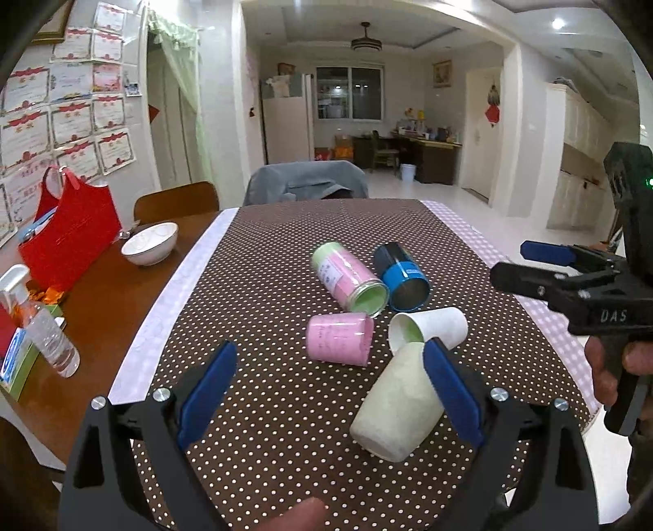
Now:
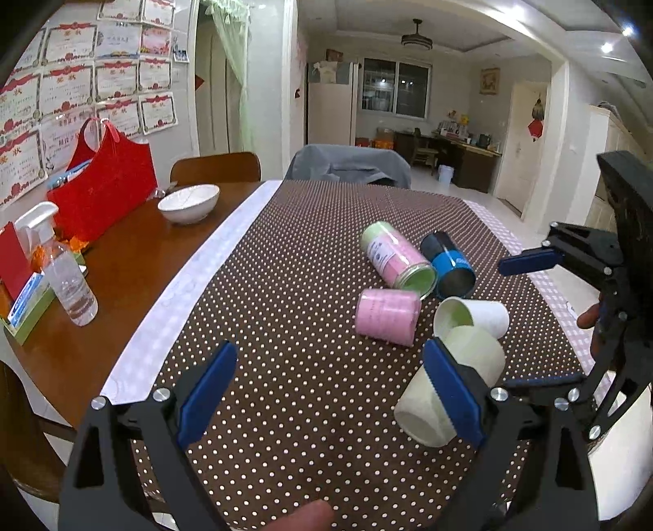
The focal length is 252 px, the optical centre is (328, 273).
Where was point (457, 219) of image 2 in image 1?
[414, 222]
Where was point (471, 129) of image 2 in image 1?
[429, 124]
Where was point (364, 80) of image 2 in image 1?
[318, 90]
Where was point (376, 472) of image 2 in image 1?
[343, 489]
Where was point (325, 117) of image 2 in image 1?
[283, 131]
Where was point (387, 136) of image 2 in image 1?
[345, 143]
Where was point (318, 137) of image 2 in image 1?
[278, 153]
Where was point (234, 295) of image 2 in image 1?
[197, 334]
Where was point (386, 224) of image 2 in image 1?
[336, 244]
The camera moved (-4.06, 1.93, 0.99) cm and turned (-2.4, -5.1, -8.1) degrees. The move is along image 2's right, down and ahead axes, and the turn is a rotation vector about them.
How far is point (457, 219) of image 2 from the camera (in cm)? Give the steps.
Same point in image 1: (414, 222)
Lens distortion: too large to triangulate
Depth ≈ 60.4 cm
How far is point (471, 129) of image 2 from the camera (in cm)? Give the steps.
Same point in image 1: (429, 124)
Lens distortion: too large to triangulate
Depth ≈ 375.2 cm
